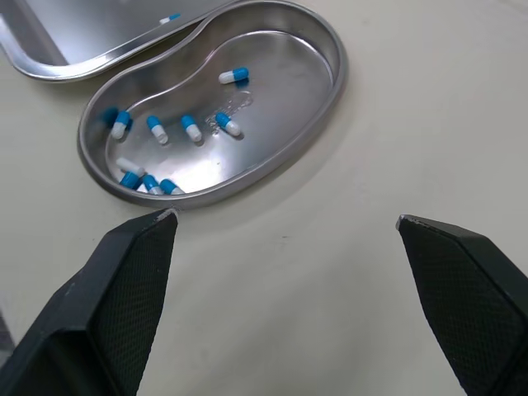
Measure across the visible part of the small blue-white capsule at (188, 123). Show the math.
Physical size ≈ 1.9 cm
Endpoints: (183, 115), (199, 140)
Apparent size = √((199 - 183)² + (140 - 115)²) = 30 px
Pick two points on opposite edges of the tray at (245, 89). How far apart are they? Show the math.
Physical size ≈ 17.2 cm
Endpoints: (100, 184), (334, 32)
Apparent size = √((334 - 100)² + (184 - 32)²) = 279 px
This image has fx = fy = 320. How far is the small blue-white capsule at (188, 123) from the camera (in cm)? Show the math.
Depth = focal length · physical size / apparent size = 320 · 1.9 / 30 = 20.3 cm
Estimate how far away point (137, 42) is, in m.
0.212
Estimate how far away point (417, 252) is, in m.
0.092
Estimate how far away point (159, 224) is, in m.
0.086
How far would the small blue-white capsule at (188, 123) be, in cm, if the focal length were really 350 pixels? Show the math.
Depth = focal length · physical size / apparent size = 350 · 1.9 / 30 = 22.2 cm
